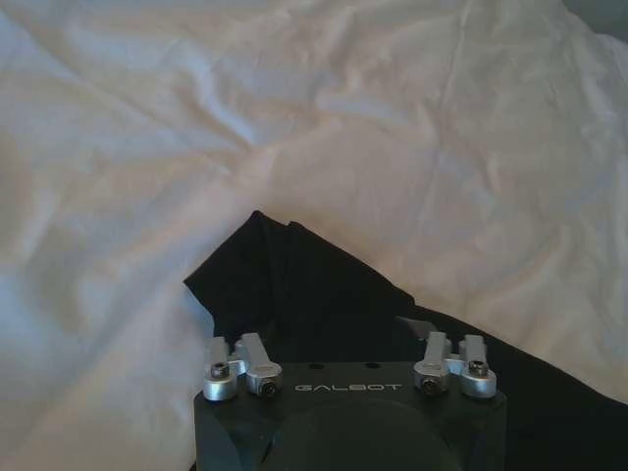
[request] pixel column 160, row 221 vs pixel column 43, row 247, which is further away
[reply] Pixel column 160, row 221 is the more distant one.
[request] From the camera's point of view, which is nearer: the dark cloth at column 314, row 294 or pixel column 432, row 103?
[reply] The closer one is the dark cloth at column 314, row 294.
[request] Tell me how far into the scene pixel column 417, row 242 sits, measured from the camera. I need it in meters.
[reply] Pixel column 417, row 242 sits about 0.329 meters away.
[request] depth of pixel column 309, row 73
I need it in meters.
[reply] Roughly 0.342 meters from the viewpoint.
